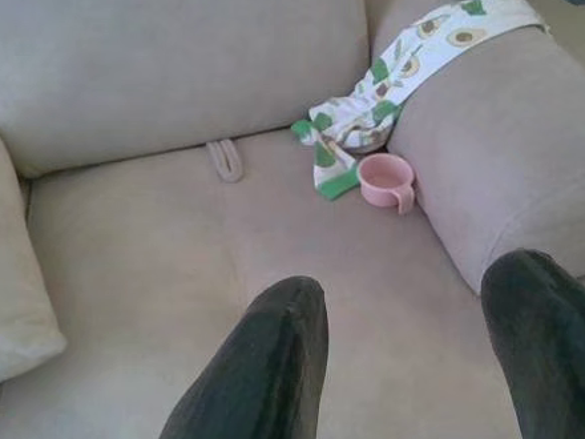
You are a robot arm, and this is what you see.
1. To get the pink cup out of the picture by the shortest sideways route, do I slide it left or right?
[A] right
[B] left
[A] right
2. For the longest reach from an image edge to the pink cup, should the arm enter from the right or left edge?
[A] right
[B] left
[B] left
